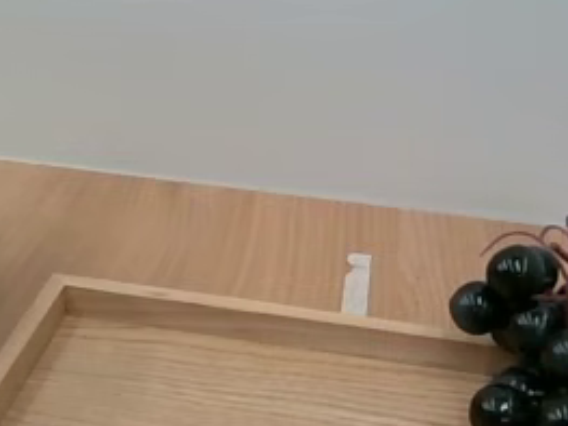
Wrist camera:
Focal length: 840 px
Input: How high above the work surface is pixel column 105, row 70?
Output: 61 mm
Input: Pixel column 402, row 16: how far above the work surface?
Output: 106 mm
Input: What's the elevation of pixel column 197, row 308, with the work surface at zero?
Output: 21 mm
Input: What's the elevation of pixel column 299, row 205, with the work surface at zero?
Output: 0 mm
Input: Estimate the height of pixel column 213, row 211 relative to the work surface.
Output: 0 mm
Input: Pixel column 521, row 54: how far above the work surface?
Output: 93 mm
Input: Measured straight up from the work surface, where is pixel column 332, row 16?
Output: 102 mm
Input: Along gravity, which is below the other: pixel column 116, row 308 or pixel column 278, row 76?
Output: pixel column 116, row 308
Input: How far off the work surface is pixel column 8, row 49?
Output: 68 mm
